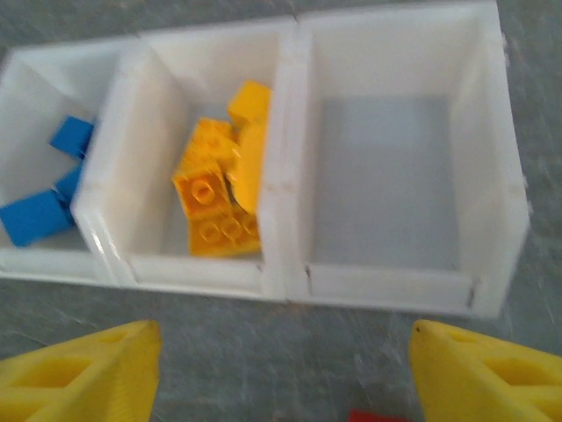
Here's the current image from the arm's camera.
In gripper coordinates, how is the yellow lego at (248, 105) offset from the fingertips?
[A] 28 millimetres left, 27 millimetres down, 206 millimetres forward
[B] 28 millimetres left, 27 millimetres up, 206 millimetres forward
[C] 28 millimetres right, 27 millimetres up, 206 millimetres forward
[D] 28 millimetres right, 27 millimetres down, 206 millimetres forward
B

